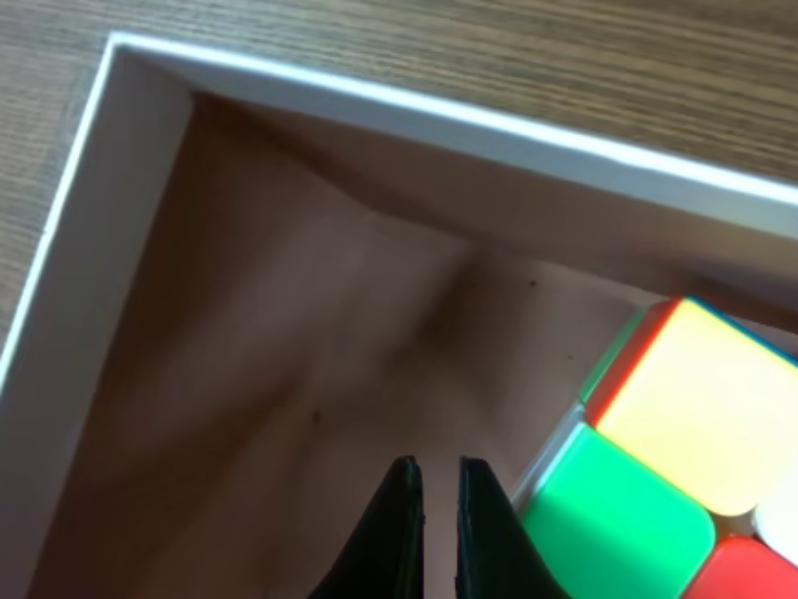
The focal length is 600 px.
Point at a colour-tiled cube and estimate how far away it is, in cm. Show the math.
Pixel: (717, 399)
Edges: (658, 475), (753, 339)
Span in the image = sqrt((753 - 658)**2 + (475 - 339)**2) = 166 px
Physical span ~ 2.5 cm
Distance from the camera = focal length * physical span / span in the image = 600 * 2.5 / 166 = 9.0 cm
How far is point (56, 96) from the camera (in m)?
0.181
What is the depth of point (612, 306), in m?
0.141
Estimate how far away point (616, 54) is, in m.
0.152
